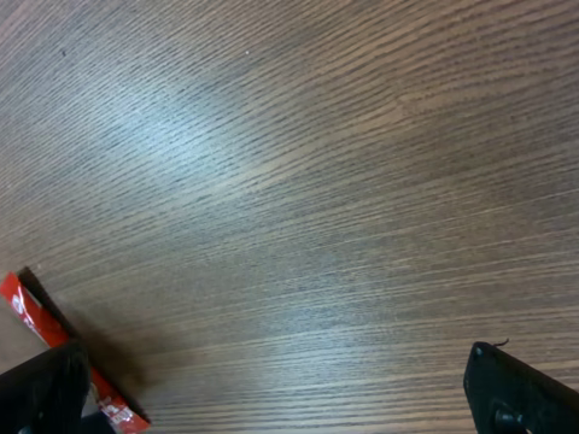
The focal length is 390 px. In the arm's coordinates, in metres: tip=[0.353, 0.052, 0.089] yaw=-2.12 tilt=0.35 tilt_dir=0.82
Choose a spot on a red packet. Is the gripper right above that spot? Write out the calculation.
Red packet: at (46, 330)
Going straight down, the gripper lands at: (350, 222)
Gap right in the image ≈ -0.219 m
Gap up in the image ≈ -0.118 m
Image right, in the arm's axes = (cos(yaw), sin(yaw)) = (cos(-2.12), sin(-2.12)) = (-0.522, -0.853)
Image up, in the arm's axes = (-sin(yaw), cos(yaw)) = (0.853, -0.522)
Move = gap right × image right + gap up × image up = -0.219 × (-0.522, -0.853) + (-0.118) × (0.853, -0.522) = (0.014, 0.248) m
Goal = tip + move = (0.353, 0.052) + (0.014, 0.248) = (0.367, 0.300) m
Length of the move = √(0.014² + 0.248²) = 0.248 m
Lined up (within 0.02 m)? 0.248 ≥ 0.02, so no
